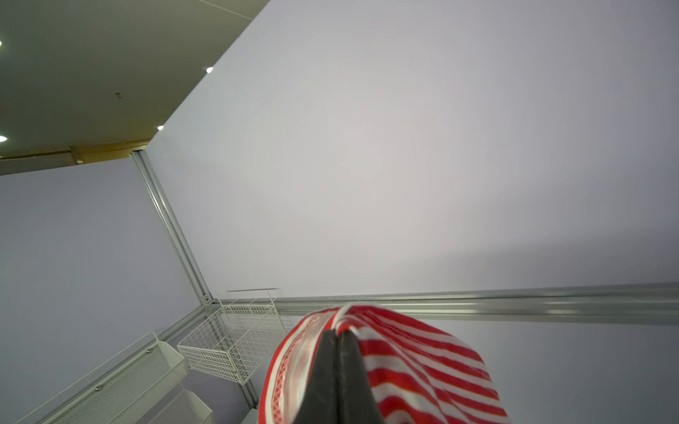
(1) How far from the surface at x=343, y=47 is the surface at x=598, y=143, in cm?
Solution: 34 centimetres
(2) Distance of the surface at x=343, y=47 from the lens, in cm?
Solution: 37 centimetres
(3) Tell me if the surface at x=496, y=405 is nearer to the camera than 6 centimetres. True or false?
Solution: false
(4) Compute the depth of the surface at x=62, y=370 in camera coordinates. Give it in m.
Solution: 0.57 metres
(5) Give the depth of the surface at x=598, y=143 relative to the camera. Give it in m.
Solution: 0.26 metres
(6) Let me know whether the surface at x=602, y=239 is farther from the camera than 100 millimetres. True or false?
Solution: true
